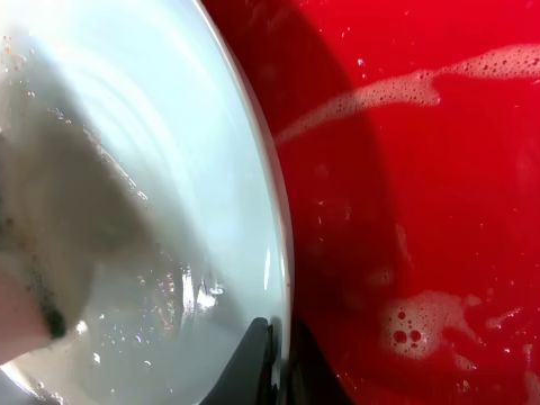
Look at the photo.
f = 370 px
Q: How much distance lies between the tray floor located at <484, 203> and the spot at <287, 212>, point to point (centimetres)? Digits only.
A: 4
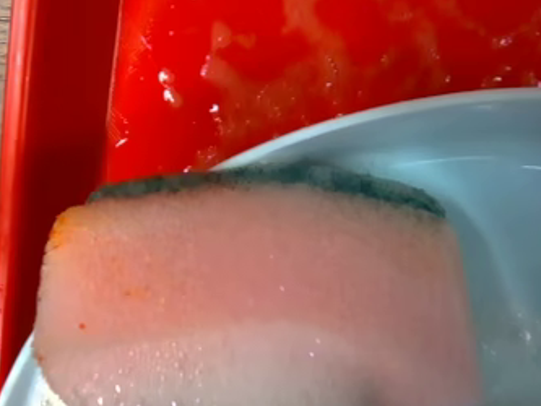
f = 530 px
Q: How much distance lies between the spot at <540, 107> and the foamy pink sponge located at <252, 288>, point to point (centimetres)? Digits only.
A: 5
